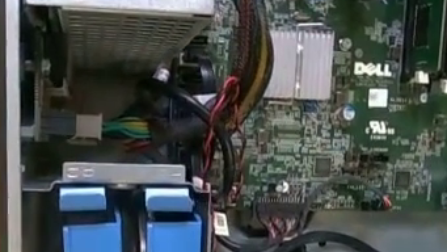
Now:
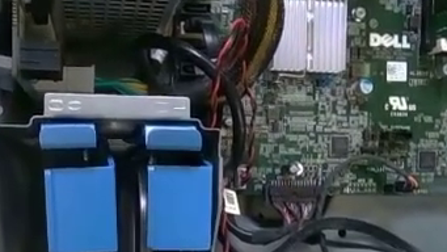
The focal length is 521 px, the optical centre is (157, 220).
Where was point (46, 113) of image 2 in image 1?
[65, 179]
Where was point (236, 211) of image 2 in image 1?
[225, 232]
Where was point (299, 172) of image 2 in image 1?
[285, 190]
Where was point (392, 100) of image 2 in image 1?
[373, 124]
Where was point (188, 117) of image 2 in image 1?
[182, 181]
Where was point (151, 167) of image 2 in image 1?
[150, 224]
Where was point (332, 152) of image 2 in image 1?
[315, 172]
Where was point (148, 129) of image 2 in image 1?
[149, 192]
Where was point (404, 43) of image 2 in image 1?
[386, 72]
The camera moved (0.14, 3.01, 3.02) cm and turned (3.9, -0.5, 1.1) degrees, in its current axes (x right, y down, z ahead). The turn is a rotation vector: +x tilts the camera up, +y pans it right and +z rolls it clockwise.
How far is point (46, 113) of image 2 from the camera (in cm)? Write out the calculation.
In image 1: (65, 179)
Lens distortion: small
With the camera's turn undone = (65, 179) rotated by (-3.9, 0.5, -1.1) degrees = (70, 216)
Disparity in y = 216 - 113 = 103 px
Pixels from centre = 216 - 220 = -4 px
Depth = (focal length × move down - pixels from centre × move ahead) / disparity = (521 × 3.01 - (-4) × 3.02) / 103 = (1568.21 - (-12.08)) / 103 = 1580.29 / 103 = 15.3 cm
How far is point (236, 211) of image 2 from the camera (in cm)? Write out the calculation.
In image 1: (225, 232)
Lens distortion: small
With the camera's turn undone = (225, 232) rotated by (-3.9, 0.5, -1.1) degrees = (230, 266)
Disparity in y = 266 - 211 = 55 px
Pixels from centre = 266 - 220 = 46 px
Depth = (focal length × move down - pixels from centre × move ahead) / disparity = (521 × 3.01 - 46 × 3.02) / 55 = (1568.21 - 138.92) / 55 = 1429.29 / 55 = 26.0 cm
